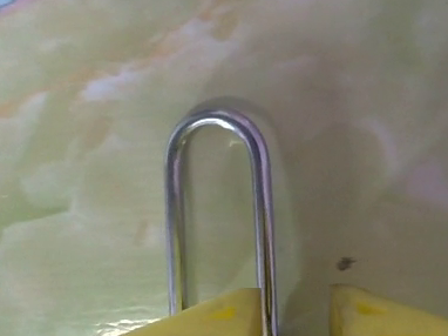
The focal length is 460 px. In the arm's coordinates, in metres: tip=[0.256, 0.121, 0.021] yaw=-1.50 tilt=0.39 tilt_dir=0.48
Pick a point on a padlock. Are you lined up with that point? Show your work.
Padlock: pixel (215, 199)
Going straight down, the gripper lands at: (303, 284)
Error right in the image ~ -0.020 m
Error up in the image ~ 0.020 m
Image right, in the arm's axes = (cos(yaw), sin(yaw)) = (cos(-1.50), sin(-1.50)) = (0.071, -0.997)
Image up, in the arm's axes = (-sin(yaw), cos(yaw)) = (0.997, 0.071)
Move = error right * image right + error up * image up = -0.020 * (0.071, -0.997) + 0.020 * (0.997, 0.071) = (0.019, 0.021) m
Target = tip + move = (0.256, 0.121) + (0.019, 0.021) = (0.275, 0.142) m
Length of the move = sqrt(0.019**2 + 0.021**2) = 0.028 m
Lined up (within 0.02 m)? 0.028 >= 0.02, so no
